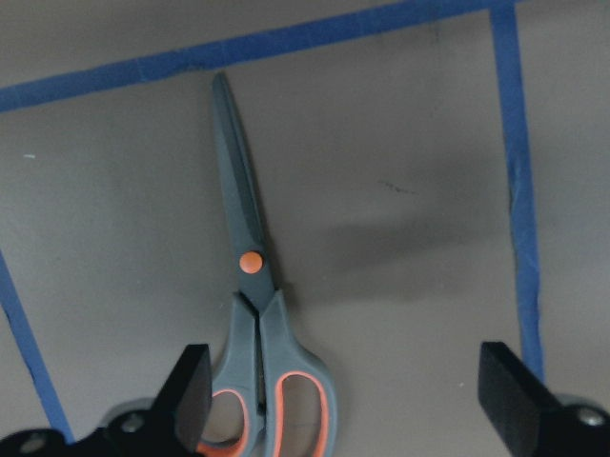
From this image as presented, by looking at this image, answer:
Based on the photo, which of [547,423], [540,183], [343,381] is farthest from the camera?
[343,381]

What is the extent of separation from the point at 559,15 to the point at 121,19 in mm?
178

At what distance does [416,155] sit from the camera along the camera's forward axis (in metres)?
0.189

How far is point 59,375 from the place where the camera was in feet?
0.711

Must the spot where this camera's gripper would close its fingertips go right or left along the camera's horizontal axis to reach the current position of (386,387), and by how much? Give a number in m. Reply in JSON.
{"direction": "right", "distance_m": 0.025}

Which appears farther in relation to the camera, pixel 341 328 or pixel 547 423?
pixel 341 328

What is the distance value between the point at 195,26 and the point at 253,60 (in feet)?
0.088

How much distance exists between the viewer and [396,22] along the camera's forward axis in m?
0.178

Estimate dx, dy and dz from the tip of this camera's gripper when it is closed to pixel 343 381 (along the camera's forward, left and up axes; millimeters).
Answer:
(53, -5, -16)

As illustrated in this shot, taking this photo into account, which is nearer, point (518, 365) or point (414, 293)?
point (518, 365)

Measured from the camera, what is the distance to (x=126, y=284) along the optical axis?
8.08 inches

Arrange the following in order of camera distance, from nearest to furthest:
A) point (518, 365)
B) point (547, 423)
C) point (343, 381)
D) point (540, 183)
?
point (547, 423), point (518, 365), point (540, 183), point (343, 381)

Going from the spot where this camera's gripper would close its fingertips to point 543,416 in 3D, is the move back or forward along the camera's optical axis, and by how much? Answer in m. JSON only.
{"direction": "back", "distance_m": 0.051}

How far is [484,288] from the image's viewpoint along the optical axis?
20.1 centimetres

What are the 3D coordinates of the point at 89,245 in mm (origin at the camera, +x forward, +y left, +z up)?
(201, 101, -8)

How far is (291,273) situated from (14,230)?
0.128m

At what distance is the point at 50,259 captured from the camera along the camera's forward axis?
204 mm

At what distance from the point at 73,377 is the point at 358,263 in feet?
0.495

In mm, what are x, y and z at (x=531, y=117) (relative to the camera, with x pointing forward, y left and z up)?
(185, -93, 46)

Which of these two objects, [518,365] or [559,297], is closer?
[518,365]

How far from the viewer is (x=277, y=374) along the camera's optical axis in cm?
20.1

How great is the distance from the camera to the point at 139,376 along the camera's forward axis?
0.707 feet

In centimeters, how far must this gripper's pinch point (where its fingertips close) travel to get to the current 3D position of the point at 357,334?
4.9

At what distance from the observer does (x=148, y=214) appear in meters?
0.198

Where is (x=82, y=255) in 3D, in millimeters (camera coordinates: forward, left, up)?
(203, 104, -13)

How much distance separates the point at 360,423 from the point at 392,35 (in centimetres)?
17.9

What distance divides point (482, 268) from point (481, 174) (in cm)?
4.2
